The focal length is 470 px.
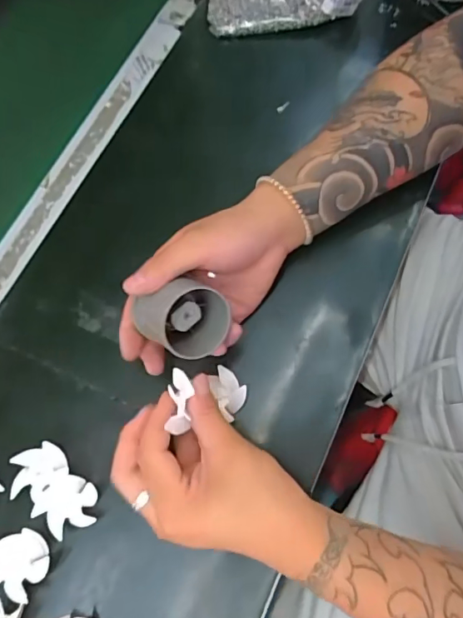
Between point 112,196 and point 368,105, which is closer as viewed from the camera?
point 368,105

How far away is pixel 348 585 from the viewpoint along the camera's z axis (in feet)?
0.950

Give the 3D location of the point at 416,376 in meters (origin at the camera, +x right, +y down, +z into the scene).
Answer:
(0.202, 0.074, 0.492)

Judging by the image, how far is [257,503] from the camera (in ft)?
0.975

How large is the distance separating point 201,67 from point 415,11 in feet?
0.788

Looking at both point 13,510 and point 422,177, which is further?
point 422,177

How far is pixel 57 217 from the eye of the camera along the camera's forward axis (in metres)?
0.447

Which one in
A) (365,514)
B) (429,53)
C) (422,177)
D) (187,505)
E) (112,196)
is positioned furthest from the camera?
(365,514)

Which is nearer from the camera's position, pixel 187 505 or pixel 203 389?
pixel 187 505

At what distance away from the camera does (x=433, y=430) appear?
0.465 meters

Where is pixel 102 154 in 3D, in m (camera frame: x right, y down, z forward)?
(-0.123, -0.150, 0.465)

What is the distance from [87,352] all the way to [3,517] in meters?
0.133

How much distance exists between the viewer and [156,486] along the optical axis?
0.288 meters

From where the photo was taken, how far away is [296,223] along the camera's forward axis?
36.8cm

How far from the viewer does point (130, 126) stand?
0.472m

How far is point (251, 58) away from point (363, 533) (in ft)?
1.513

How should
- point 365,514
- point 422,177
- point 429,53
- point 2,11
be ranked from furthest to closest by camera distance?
point 2,11, point 365,514, point 422,177, point 429,53

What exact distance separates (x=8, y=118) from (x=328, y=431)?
0.584 meters

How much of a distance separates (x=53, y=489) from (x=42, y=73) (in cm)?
52.0

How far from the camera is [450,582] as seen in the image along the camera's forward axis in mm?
297

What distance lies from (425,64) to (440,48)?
0.055 feet

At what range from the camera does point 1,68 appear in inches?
24.25

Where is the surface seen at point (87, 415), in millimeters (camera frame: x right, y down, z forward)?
(-115, 86, 396)
